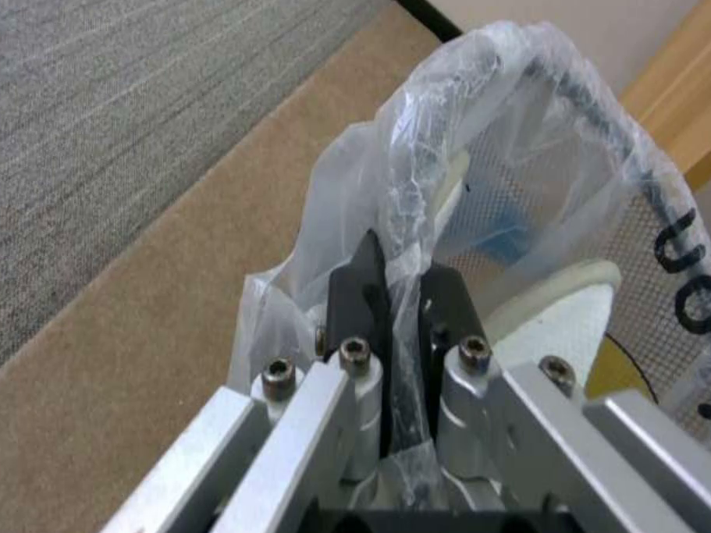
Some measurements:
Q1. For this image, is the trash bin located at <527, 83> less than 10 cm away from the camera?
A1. no

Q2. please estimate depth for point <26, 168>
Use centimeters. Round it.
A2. Point <26, 168> lies at roughly 47 cm from the camera.

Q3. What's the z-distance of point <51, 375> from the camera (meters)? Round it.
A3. Point <51, 375> lies at roughly 0.39 m from the camera.

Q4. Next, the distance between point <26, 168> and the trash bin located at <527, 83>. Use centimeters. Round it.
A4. A straight line from point <26, 168> to the trash bin located at <527, 83> would be 59 cm long.

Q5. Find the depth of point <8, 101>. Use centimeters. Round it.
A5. Seen from the camera, point <8, 101> lies at a depth of 50 cm.

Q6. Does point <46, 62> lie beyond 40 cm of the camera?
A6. yes

